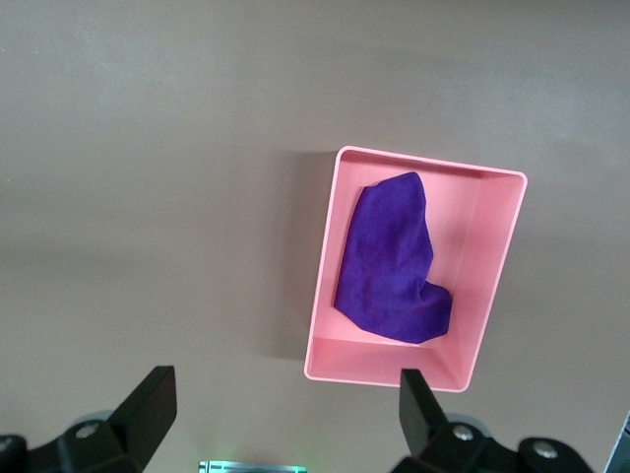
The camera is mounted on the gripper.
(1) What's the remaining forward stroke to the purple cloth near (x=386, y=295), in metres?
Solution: 0.405 metres.
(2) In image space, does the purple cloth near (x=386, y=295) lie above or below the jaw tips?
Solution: Above.
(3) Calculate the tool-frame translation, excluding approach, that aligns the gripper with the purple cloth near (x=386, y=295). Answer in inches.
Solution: Right by 4.7 inches, down by 2.9 inches.
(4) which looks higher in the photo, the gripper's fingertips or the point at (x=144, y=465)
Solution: The gripper's fingertips.
